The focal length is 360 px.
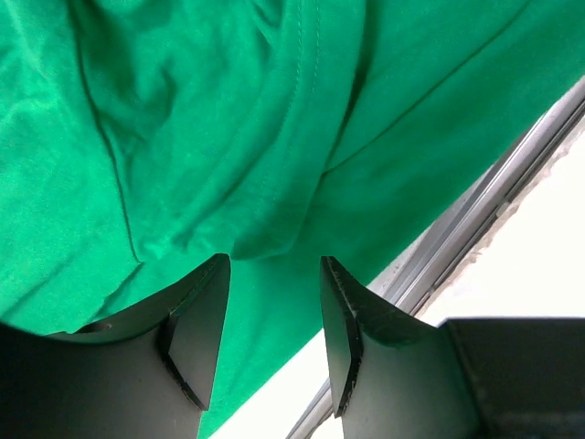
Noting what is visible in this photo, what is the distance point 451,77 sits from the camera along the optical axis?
0.131 meters

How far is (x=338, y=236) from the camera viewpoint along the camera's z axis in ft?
0.551

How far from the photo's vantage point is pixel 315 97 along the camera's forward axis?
133mm

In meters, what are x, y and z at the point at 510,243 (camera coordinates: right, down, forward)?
(0.104, 0.010, 0.165)

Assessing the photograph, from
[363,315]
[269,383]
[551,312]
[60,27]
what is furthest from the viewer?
[269,383]

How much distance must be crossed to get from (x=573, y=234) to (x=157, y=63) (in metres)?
0.190

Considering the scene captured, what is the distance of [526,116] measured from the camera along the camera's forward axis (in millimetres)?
134

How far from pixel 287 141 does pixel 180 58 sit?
0.170ft

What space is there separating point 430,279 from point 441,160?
0.211ft

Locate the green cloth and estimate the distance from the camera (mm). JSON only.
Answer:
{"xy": [229, 137], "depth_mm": 150}

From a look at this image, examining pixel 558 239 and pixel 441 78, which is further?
pixel 558 239

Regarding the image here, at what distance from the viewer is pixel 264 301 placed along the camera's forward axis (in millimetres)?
191

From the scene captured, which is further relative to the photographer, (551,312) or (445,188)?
(551,312)

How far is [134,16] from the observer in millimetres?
131

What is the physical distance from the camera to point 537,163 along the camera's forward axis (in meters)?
0.148

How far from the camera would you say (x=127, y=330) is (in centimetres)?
7.2

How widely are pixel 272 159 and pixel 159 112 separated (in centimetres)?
5.0

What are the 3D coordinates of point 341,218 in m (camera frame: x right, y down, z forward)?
(0.025, -0.002, 0.163)
